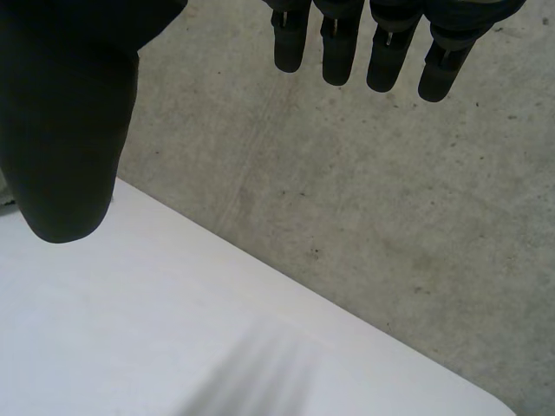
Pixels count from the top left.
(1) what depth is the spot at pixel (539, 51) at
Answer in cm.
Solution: 54.6
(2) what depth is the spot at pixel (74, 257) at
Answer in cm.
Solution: 44.8
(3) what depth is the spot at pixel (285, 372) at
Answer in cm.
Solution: 41.9
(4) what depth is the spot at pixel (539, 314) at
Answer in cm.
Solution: 57.9
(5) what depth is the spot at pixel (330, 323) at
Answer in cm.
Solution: 59.6
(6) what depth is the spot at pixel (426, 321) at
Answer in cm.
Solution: 63.7
